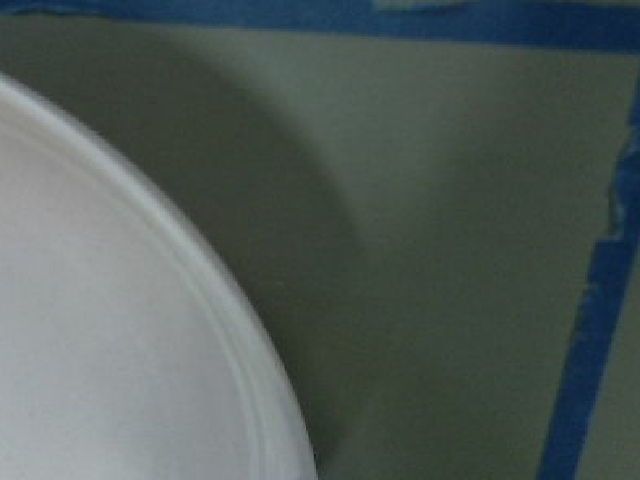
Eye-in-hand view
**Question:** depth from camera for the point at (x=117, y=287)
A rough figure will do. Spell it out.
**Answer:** Sixteen centimetres

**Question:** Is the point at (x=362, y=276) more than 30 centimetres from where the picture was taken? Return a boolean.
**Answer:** False

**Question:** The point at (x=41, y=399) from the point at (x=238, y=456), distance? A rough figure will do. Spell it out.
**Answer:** Five centimetres

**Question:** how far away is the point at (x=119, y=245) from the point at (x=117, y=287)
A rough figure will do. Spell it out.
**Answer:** One centimetre

